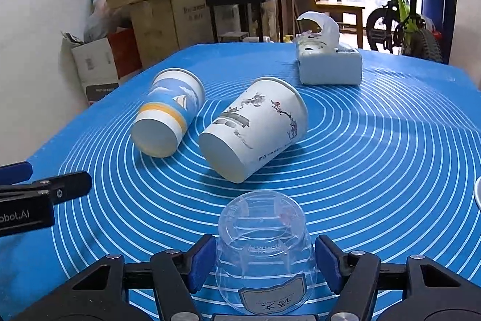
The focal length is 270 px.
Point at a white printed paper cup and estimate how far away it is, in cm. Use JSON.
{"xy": [266, 119], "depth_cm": 20.6}
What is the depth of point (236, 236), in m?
0.126
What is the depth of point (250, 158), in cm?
20.1
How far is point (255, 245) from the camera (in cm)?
12.2
